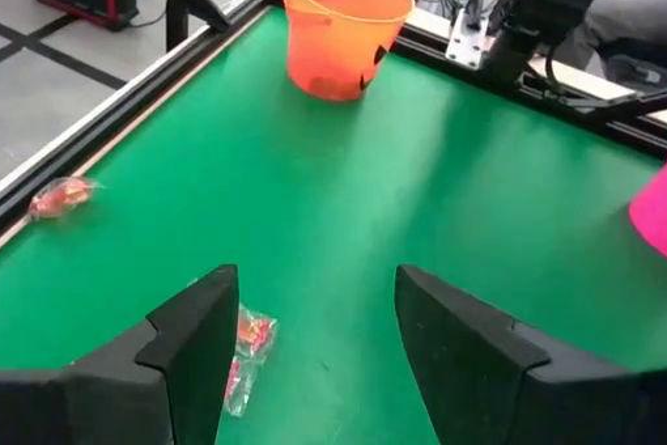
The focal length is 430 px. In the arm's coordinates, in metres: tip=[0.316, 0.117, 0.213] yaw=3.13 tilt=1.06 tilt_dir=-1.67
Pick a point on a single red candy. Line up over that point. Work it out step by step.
Single red candy: pixel (63, 200)
Where the gripper would land: below the image
Offset right in the image ≈ -0.171 m
Offset up in the image ≈ 0.185 m
Image right, in the arm's axes = (cos(yaw), sin(yaw)) = (cos(3.13), sin(3.13)) = (-1.000, 0.012)
Image up, in the arm's axes = (-sin(yaw), cos(yaw)) = (-0.012, -1.000)
Move = offset right × image right + offset up × image up = -0.171 × (-1.000, 0.012) + 0.185 × (-0.012, -1.000) = (0.169, -0.187) m
Goal = tip + move = (0.316, 0.117) + (0.169, -0.187) = (0.485, -0.070) m
Distance to move = √(0.169² + (-0.187)²) = 0.252 m
Already lined up (within 0.02 m)? 0.252 ≥ 0.02, so no
